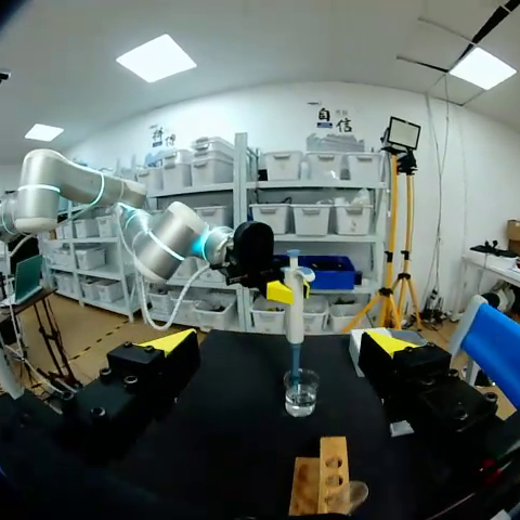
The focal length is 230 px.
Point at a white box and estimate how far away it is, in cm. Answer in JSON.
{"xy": [311, 217], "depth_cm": 165.0}
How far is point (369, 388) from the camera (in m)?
0.415
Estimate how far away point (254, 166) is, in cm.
207.9
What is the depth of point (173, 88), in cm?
189.1
